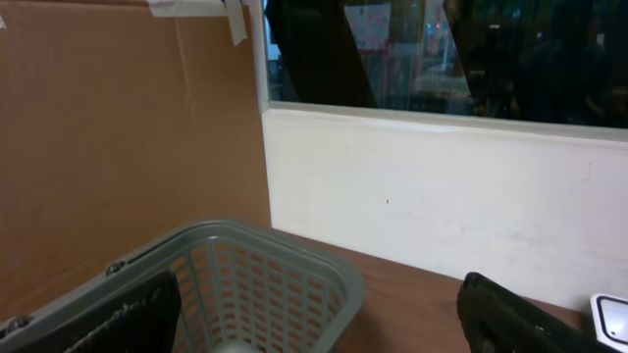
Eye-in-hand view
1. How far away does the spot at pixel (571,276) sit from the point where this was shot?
around 646 millimeters
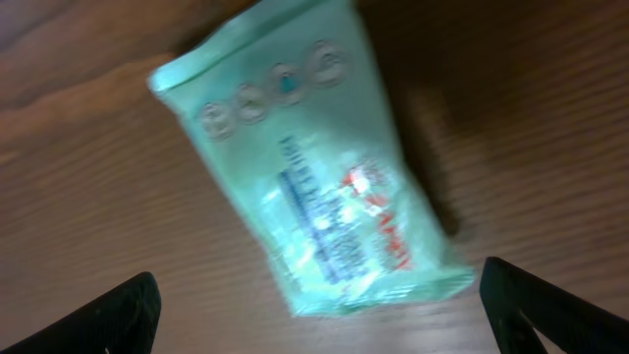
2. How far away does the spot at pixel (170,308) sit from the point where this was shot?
around 187 millimeters
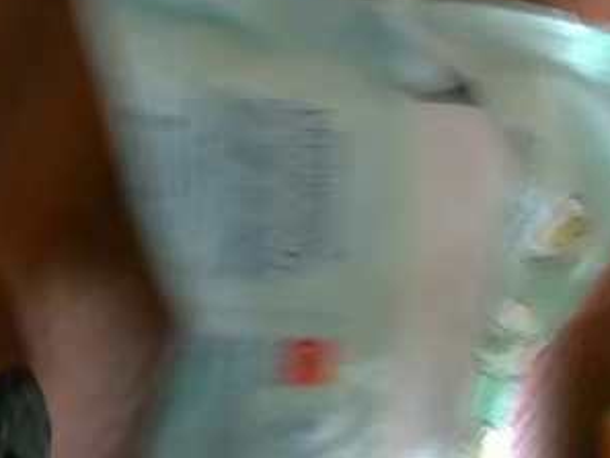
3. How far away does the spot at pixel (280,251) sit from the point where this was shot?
around 96 millimeters
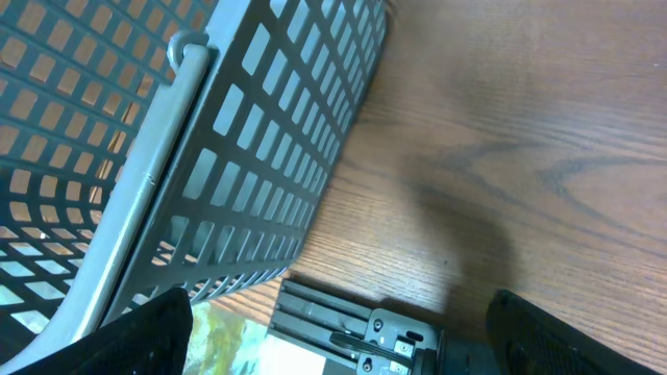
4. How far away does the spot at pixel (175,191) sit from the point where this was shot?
around 132 millimeters
